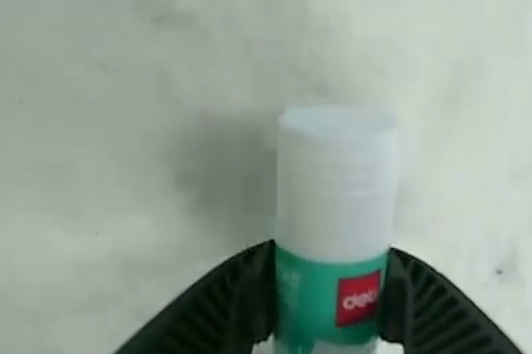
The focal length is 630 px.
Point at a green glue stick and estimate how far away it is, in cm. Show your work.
Position in the image: (333, 199)
Endpoints: (279, 305), (376, 308)
Apparent span = √((376 − 279)² + (308 − 305)²) = 97 px
Physical span ≈ 1.9 cm
Depth = focal length × physical span / apparent span = 630 × 1.9 / 97 = 12.3 cm
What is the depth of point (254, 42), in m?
0.132
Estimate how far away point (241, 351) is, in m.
0.109
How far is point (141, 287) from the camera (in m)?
0.140
